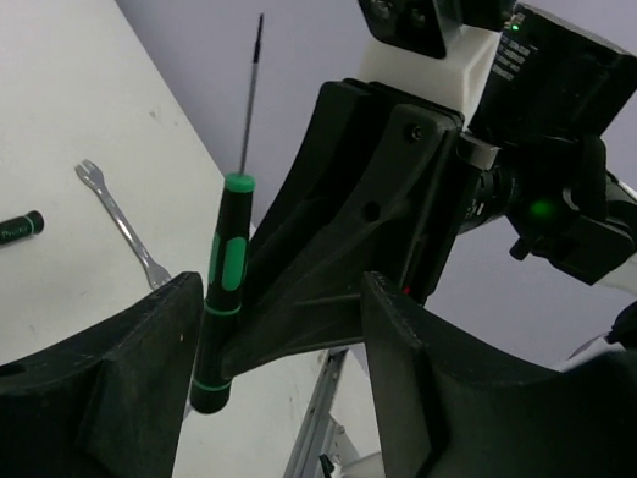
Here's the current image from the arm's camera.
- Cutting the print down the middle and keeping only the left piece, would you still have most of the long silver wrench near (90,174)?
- Yes.
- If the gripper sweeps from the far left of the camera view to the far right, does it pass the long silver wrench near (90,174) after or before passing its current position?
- Before.
